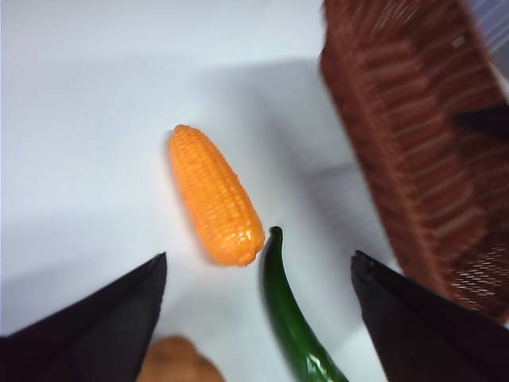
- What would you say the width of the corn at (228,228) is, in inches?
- Around 1.8 inches.
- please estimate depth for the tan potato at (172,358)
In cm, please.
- Around 20.5 centimeters.
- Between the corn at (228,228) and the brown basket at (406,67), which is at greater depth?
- The brown basket.
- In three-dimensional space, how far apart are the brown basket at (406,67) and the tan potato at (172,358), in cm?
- Around 33.1 centimeters.
